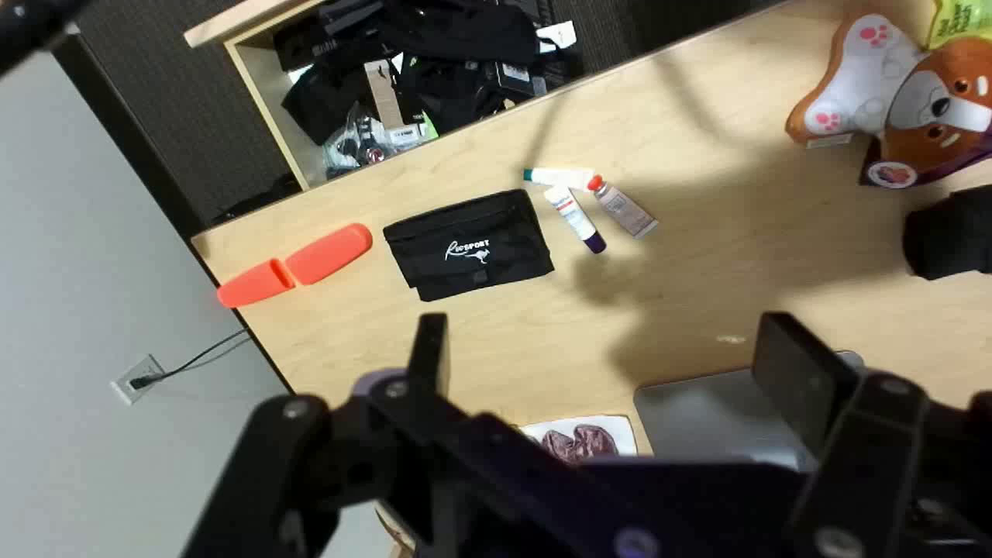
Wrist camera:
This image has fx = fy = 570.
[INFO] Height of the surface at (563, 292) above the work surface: 0.0 in.
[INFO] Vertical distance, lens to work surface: 21.7 in.
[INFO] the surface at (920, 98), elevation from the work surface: 2.2 in.
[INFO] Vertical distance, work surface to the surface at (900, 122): 2.3 in.
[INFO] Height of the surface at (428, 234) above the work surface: 0.8 in.
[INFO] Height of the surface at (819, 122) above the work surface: 0.9 in.
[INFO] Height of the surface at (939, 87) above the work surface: 2.2 in.
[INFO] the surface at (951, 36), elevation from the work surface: 0.7 in.
